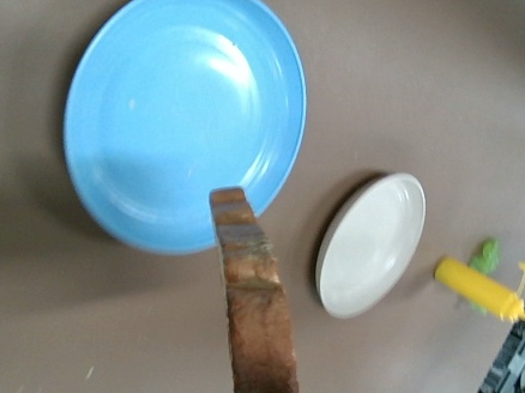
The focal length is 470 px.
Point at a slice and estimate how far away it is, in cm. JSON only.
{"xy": [258, 318], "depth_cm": 13.1}
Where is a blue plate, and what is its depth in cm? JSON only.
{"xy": [170, 97], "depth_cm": 33.7}
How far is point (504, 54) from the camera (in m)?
0.660
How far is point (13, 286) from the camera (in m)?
0.326
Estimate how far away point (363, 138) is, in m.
0.525
